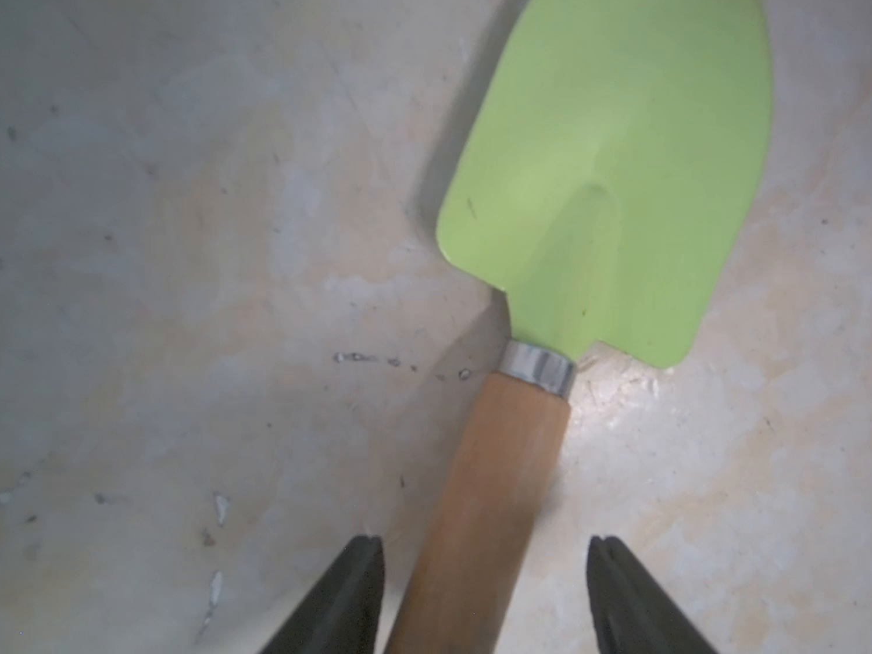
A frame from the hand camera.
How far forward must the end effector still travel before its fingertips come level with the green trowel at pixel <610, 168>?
The green trowel at pixel <610, 168>: 3.6 cm.
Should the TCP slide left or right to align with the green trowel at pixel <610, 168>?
The green trowel at pixel <610, 168>? right.
